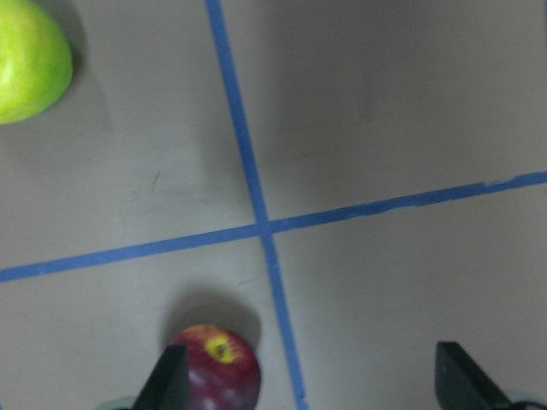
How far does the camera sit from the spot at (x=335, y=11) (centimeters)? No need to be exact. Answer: 25 centimeters.
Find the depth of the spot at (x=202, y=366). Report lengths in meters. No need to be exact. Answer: 0.25 meters.
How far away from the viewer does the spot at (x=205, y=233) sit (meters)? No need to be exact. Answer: 0.28 meters.
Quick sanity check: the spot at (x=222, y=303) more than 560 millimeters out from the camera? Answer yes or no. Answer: No.
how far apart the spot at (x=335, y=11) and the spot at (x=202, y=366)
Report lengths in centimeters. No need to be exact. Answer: 24 centimeters.
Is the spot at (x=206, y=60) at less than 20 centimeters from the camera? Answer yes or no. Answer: No.
